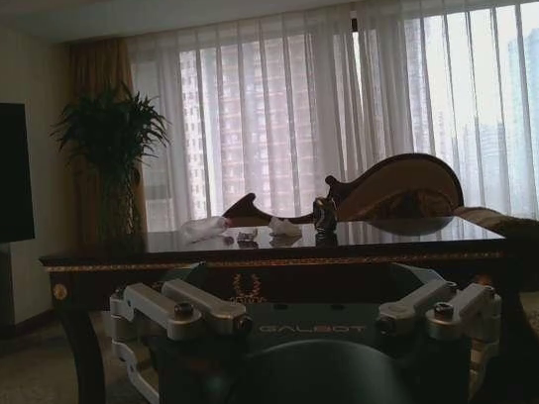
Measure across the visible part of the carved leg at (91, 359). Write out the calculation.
Real span ≈ 6.9 cm
Edges: (75, 363), (101, 358)
Apparent span = √((101 - 75)² + (363 - 358)²) = 26 px
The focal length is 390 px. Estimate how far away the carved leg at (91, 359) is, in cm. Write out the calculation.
Distance from the camera = focal length · real span / apparent span = 390 · 6.9 / 26 = 103.5 cm
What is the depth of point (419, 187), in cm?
219.0
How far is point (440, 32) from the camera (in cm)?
295.4
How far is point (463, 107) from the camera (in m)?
2.93
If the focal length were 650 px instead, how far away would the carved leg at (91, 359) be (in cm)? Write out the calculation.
Distance from the camera = focal length · real span / apparent span = 650 · 6.9 / 26 = 172.5 cm
